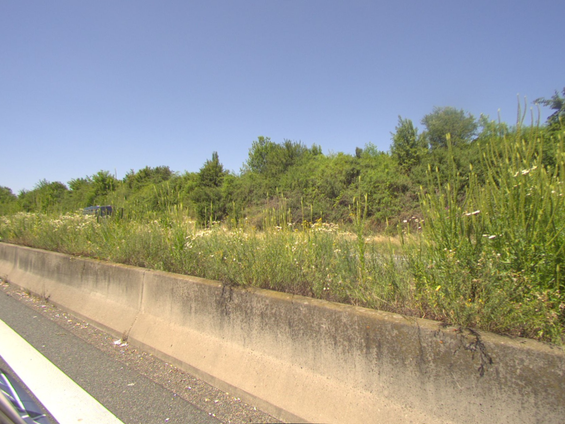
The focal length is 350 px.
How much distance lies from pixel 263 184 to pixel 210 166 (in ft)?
36.8

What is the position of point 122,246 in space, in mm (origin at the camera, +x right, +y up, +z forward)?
(-2366, -488, 5271)

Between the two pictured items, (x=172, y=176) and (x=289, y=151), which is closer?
(x=289, y=151)

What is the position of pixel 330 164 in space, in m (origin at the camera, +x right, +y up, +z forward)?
(4.61, 4.41, 33.35)

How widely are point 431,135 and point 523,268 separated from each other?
18.7 meters

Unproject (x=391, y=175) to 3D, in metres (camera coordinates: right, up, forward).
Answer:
(8.67, 2.81, 27.74)

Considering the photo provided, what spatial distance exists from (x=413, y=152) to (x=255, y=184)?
58.8 feet

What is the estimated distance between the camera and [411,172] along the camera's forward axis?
97.0ft

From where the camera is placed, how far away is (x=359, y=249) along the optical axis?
4156mm

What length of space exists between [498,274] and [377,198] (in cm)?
1597

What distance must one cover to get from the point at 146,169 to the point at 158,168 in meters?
2.42

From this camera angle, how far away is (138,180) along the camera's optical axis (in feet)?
196

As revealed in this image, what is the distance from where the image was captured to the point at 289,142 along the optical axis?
4040 cm

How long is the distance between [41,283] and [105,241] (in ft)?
5.58

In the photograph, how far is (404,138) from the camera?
3035 cm

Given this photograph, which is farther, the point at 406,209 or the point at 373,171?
the point at 373,171

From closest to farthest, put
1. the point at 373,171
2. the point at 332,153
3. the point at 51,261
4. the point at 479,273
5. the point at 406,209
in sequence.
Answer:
the point at 51,261
the point at 479,273
the point at 406,209
the point at 373,171
the point at 332,153

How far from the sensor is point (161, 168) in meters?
59.8

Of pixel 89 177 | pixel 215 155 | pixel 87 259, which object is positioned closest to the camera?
pixel 87 259

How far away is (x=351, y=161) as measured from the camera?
101 feet

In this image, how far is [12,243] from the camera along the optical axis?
9214mm

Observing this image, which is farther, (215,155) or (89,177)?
(89,177)

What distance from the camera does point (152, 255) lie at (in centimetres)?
501
